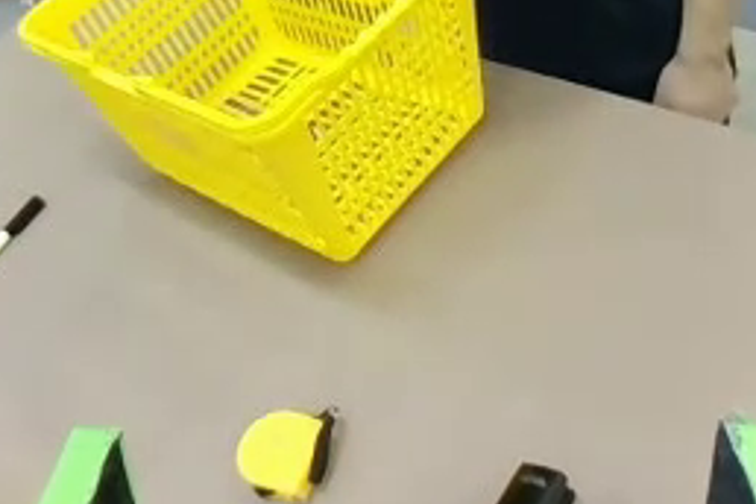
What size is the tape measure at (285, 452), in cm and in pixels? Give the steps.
Physical size ≈ 6.4 cm
Endpoints: (285, 411), (285, 502)
Apparent size = 502 - 411 = 91 px
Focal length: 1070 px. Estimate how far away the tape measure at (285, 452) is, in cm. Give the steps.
Depth = focal length · physical size / apparent size = 1070 · 6.4 / 91 = 75.3 cm
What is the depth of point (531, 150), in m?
0.887
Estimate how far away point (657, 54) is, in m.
0.976
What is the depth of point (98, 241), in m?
1.054
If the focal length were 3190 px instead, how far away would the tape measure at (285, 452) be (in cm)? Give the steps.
Depth = focal length · physical size / apparent size = 3190 · 6.4 / 91 = 224.4 cm
